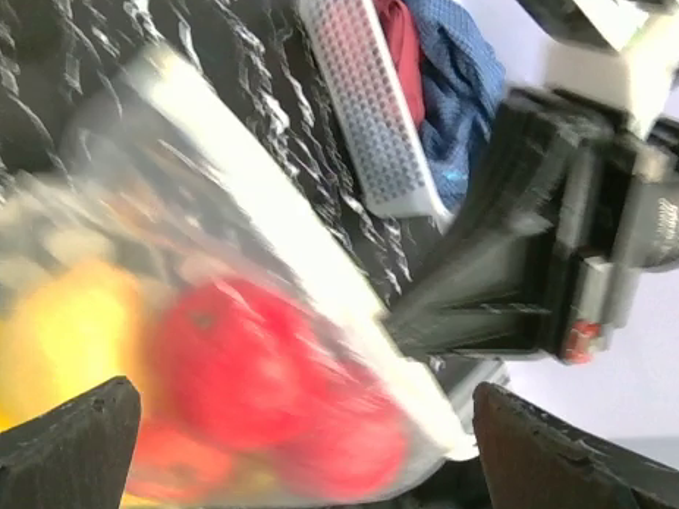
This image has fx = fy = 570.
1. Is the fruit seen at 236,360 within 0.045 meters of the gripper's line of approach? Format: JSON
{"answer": false}
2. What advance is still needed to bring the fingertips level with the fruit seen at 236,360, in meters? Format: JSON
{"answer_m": 0.056}
